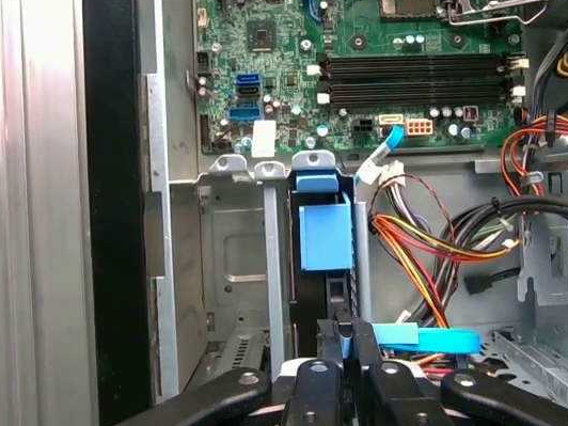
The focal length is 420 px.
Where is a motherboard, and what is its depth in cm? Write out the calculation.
Location: (330, 46)
Opposite edges: (198, 36), (520, 36)
Span in pixels = 520 − 198 = 322 px
Real span ≈ 24.1 cm
Distance = focal length × real span / span in pixels = 420 × 24.1 / 322 = 31.4 cm
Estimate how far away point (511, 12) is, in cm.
30.4
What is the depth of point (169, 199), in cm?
15.9
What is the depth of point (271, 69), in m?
0.31
